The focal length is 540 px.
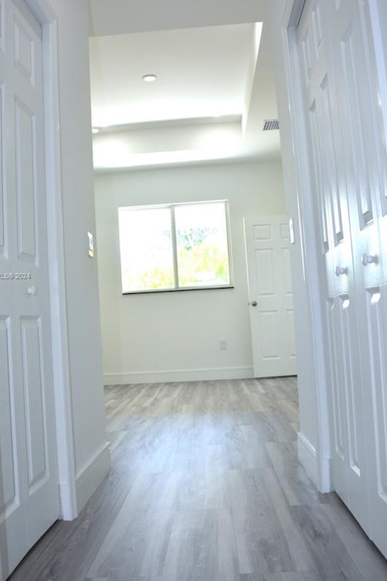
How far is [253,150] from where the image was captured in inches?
245

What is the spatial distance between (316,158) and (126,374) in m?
4.83

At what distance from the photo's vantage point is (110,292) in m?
6.62

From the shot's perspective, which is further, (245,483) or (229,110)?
(229,110)

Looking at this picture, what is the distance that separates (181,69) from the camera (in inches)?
187

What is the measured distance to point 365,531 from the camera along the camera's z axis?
1.69 metres

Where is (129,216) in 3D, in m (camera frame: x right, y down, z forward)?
(-0.81, -0.94, 6.72)

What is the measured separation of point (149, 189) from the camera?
21.8ft

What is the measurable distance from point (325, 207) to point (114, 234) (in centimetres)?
488

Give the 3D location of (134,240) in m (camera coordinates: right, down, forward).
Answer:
(-0.75, -0.63, 6.70)

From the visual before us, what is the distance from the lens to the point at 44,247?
6.73ft

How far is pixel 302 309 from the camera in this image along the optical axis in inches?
95.2

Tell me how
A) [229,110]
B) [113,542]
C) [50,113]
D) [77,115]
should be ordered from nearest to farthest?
[113,542] → [50,113] → [77,115] → [229,110]

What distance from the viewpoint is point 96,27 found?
11.8ft

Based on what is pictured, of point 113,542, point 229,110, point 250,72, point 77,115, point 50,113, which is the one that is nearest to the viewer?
point 113,542

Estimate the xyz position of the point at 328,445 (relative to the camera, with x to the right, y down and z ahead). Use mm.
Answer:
(529, 605, 2141)

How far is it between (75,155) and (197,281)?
13.9ft

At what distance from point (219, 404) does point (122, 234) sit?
9.49 feet

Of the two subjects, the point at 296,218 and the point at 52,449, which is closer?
the point at 52,449

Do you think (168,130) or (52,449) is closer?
(52,449)

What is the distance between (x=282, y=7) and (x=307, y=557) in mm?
2233

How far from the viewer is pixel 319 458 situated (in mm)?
2173

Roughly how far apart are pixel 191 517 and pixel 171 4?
118 inches
